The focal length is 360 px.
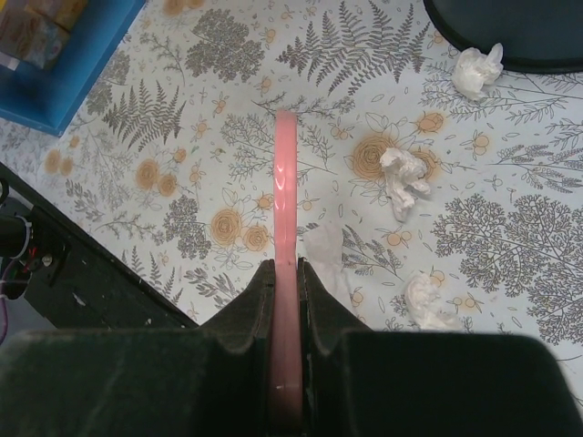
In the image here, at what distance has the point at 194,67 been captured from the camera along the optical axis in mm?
445

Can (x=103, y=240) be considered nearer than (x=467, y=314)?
No

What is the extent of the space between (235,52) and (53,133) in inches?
12.96

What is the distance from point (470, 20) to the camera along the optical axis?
28.8cm

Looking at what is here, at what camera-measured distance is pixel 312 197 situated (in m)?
0.349

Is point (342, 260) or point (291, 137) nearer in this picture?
point (291, 137)

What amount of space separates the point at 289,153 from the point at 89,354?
0.412 ft

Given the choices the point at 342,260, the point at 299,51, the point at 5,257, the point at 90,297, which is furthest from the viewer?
the point at 5,257

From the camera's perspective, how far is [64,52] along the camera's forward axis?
1.837 ft

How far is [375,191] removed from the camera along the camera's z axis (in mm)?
322

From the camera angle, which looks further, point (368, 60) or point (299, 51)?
point (299, 51)

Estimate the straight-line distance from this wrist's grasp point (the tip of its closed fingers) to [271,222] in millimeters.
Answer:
217

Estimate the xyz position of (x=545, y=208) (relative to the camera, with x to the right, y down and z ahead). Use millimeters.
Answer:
(189, -10, 264)

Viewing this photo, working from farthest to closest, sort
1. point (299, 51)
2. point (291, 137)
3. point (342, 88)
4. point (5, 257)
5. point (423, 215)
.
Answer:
point (5, 257) → point (299, 51) → point (342, 88) → point (423, 215) → point (291, 137)

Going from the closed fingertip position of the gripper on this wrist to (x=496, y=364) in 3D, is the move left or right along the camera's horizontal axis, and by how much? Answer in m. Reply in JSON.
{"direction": "right", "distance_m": 0.020}

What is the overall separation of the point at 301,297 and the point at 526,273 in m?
0.235

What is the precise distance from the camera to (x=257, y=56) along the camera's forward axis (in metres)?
0.404

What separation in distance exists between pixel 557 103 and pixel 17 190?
2.402ft

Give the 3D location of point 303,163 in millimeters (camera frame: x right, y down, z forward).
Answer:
(12, -59, 358)

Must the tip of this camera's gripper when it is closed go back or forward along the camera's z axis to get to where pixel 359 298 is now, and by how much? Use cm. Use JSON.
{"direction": "forward", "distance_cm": 16.6}

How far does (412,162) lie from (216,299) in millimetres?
240

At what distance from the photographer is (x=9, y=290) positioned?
1.793ft

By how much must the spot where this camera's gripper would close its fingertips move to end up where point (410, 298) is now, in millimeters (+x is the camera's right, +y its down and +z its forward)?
(94, 40, 129)

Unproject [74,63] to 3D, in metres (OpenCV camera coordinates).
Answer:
(-0.335, -0.246, 0.545)

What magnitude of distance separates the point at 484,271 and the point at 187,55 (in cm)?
41.9

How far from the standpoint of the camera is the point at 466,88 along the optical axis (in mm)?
285

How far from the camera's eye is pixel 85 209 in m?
0.499
